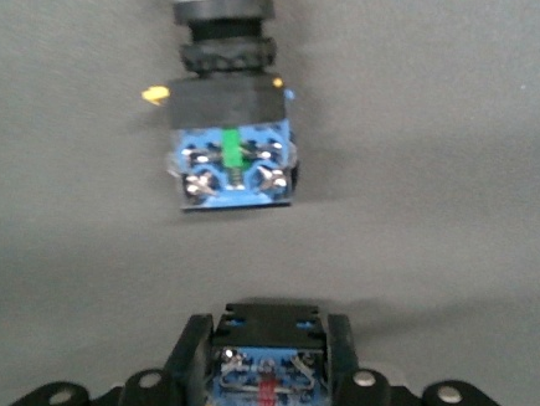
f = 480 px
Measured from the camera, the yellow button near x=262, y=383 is 15 cm away.
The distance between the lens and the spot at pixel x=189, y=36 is 16 cm.
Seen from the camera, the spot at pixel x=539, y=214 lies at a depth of 17 cm.
